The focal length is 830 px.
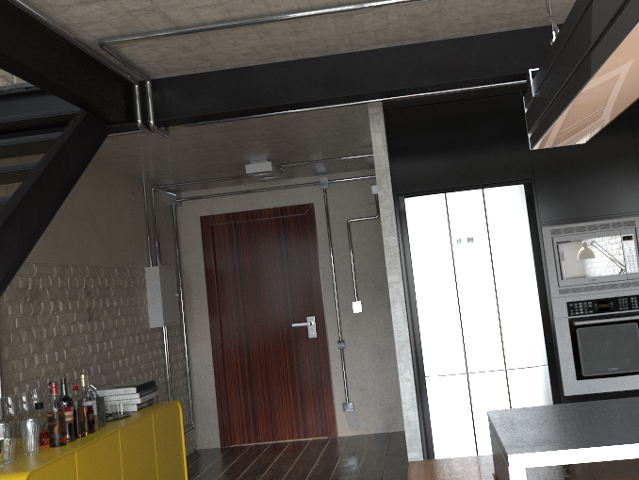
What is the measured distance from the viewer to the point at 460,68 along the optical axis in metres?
3.86

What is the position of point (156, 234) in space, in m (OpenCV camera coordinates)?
(-1.44, -0.05, 7.44)

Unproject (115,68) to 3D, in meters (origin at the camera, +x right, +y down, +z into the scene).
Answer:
(-0.90, -0.76, 3.66)

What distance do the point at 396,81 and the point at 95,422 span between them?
2367mm

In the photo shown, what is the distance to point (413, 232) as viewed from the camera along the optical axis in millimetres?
4999

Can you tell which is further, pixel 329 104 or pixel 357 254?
pixel 357 254

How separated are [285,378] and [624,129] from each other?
431cm

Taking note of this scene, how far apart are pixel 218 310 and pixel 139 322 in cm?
135

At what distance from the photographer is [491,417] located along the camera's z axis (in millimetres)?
2619

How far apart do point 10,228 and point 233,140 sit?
9.75ft

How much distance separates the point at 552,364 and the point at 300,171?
336 cm

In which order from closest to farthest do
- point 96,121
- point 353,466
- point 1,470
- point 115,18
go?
point 115,18
point 1,470
point 96,121
point 353,466

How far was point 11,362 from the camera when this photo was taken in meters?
4.74

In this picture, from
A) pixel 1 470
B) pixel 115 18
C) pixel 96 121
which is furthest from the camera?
pixel 96 121

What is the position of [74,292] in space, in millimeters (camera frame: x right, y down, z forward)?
(-1646, 352, 5665)

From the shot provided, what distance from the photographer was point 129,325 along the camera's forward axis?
665 cm

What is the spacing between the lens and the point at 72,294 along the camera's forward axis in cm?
562

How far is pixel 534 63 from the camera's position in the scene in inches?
150

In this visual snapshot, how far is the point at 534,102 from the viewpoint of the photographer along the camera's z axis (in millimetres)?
1653

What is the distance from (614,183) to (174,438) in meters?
3.13

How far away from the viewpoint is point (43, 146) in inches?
146

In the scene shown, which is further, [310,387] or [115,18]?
[310,387]

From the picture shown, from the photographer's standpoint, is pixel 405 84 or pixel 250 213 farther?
pixel 250 213
